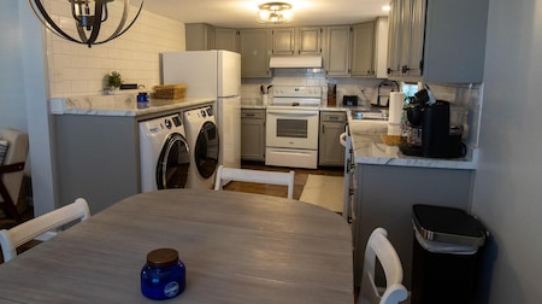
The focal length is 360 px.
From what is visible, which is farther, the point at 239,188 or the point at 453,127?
the point at 239,188

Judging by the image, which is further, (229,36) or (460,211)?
(229,36)

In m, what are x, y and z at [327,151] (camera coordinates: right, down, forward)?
(0.79, -0.02, 5.29)

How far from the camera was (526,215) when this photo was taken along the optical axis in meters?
1.57

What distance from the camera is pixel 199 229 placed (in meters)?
1.39

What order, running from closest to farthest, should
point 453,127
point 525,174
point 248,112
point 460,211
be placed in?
point 525,174 → point 460,211 → point 453,127 → point 248,112

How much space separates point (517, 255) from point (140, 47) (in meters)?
3.82

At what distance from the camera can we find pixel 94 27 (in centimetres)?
100

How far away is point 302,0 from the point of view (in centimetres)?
363

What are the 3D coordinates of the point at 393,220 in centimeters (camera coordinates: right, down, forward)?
(72, 40, 226)

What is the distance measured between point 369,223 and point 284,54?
12.3 feet

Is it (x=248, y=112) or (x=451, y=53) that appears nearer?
(x=451, y=53)

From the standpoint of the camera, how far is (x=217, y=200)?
67.2 inches

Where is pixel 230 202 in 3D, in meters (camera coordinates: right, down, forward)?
(-0.20, 0.23, 1.70)

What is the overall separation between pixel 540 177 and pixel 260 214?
3.56 ft

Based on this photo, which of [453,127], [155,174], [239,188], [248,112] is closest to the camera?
[453,127]

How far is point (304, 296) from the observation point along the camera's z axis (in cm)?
101

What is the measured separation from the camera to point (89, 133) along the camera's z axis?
2797 millimetres

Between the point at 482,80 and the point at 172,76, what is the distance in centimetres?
345

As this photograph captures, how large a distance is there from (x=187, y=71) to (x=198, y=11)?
0.75m

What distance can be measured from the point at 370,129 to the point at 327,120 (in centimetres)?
185

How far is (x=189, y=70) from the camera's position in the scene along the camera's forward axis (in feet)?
14.4

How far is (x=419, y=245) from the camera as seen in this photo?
6.50 ft
